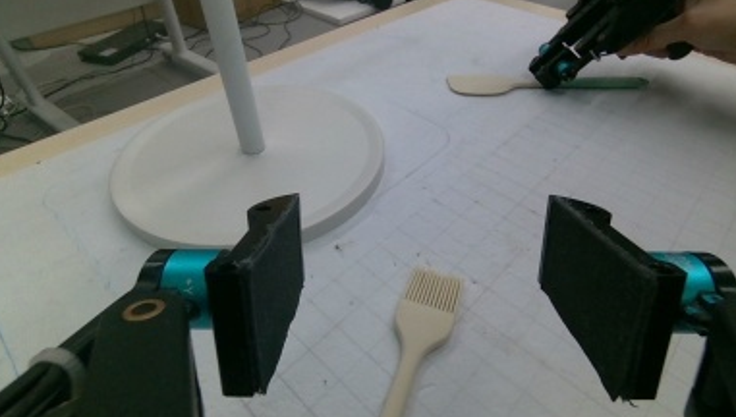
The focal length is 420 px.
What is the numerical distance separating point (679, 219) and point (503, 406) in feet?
0.650

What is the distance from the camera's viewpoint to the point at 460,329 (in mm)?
230

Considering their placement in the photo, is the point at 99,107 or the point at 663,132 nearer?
the point at 663,132

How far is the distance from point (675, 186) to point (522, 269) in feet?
0.521

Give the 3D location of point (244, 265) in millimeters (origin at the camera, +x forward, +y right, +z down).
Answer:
(72, -21, 10)

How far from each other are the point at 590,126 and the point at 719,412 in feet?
1.182

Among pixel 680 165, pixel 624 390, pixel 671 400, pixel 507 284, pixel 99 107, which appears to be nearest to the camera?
pixel 624 390

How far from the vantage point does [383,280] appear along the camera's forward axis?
0.834 ft

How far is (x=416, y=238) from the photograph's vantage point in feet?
0.913

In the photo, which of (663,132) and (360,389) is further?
(663,132)

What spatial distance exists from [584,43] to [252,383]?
0.429 metres

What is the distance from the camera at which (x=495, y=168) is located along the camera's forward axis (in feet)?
1.082

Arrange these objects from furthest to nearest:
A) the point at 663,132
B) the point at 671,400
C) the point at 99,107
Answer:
the point at 99,107 → the point at 663,132 → the point at 671,400

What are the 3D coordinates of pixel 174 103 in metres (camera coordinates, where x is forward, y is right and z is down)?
(0.429, -0.195, -0.107)

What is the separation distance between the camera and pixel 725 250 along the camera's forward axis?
0.266 metres

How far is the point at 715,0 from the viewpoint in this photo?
1.123 feet

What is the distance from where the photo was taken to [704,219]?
28.6cm

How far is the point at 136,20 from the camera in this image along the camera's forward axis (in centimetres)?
216.8

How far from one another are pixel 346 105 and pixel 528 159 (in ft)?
0.545

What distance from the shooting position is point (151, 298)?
0.070 metres

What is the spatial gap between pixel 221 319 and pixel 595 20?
44.1 cm

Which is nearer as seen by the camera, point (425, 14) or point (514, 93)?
point (514, 93)

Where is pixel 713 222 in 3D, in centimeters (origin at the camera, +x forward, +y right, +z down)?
(28.3, 24.2, 1.0)
